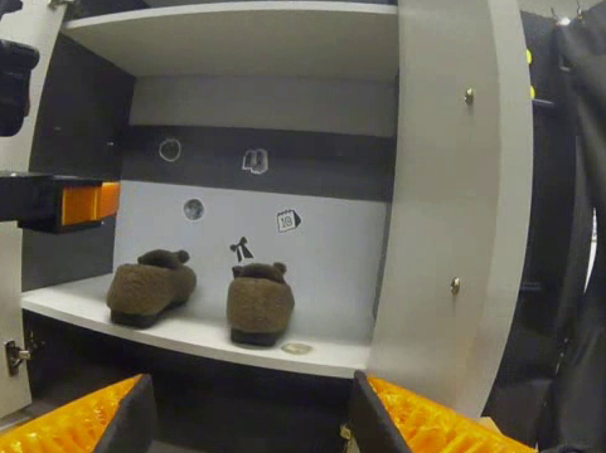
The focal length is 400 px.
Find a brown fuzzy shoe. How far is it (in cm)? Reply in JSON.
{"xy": [257, 296], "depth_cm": 45.2}
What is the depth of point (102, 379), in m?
0.603
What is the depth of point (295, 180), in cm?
69.3
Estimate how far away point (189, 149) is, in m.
0.729
